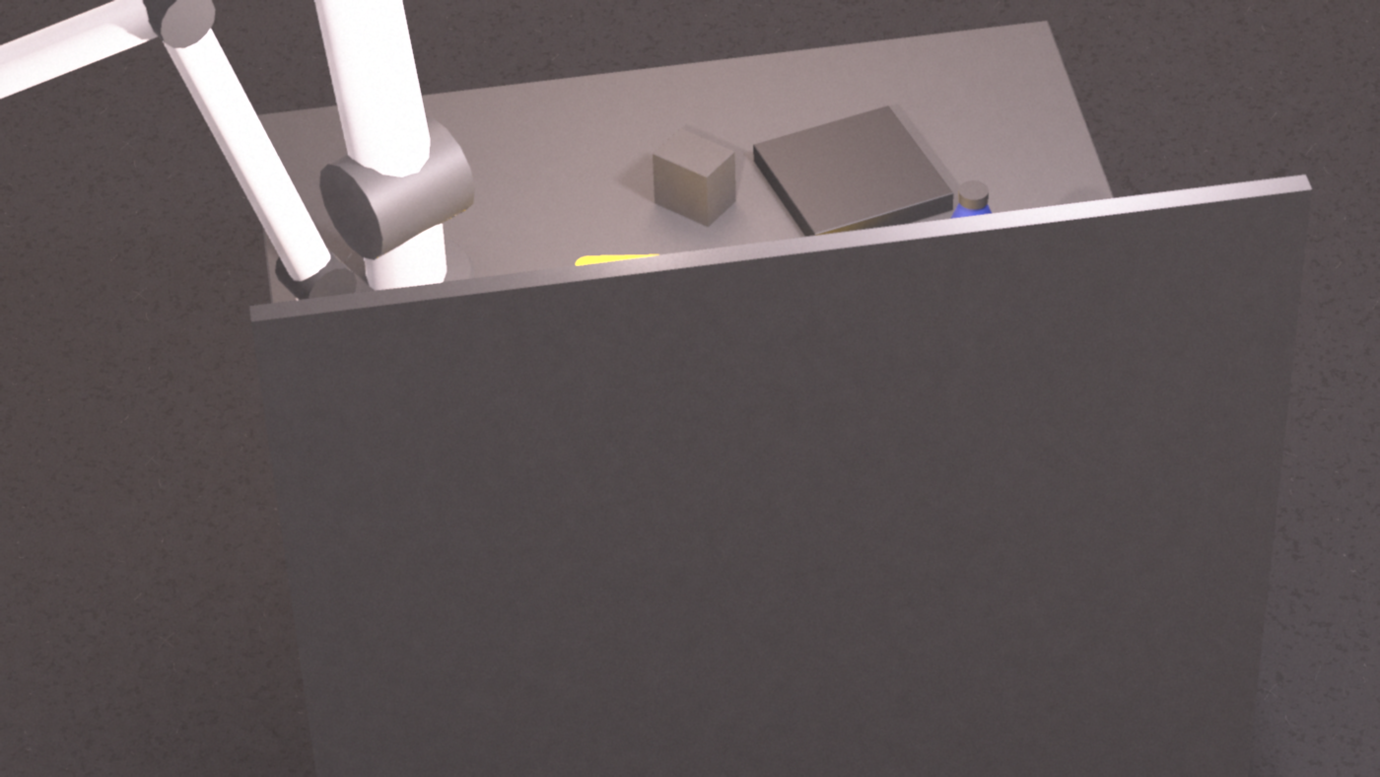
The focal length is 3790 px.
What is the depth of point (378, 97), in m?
3.70
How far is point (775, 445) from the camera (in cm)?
335.7
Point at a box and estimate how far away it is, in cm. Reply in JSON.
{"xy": [694, 177], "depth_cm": 394.7}
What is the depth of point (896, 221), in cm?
396.6
